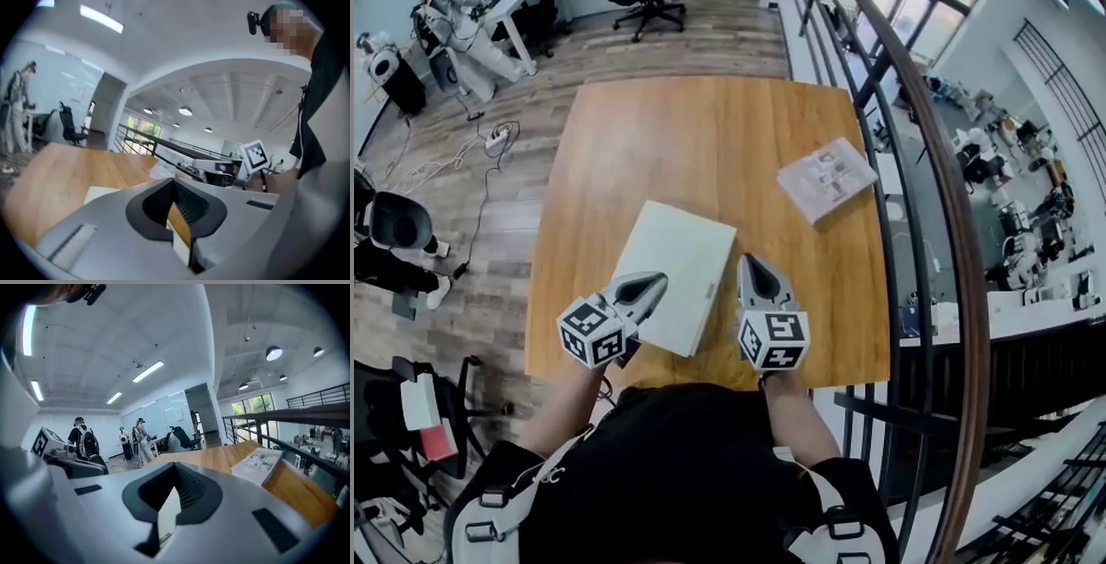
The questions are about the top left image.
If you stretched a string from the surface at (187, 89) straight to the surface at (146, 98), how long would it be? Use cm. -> Close to 333.2 centimetres.
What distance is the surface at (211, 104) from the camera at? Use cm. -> Estimated at 436.6 centimetres.
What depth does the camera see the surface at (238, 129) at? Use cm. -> Its depth is about 501.1 centimetres.
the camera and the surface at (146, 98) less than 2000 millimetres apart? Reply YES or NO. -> NO
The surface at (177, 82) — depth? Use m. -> 3.263 metres from the camera.
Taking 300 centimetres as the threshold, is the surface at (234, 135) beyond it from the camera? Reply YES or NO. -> YES
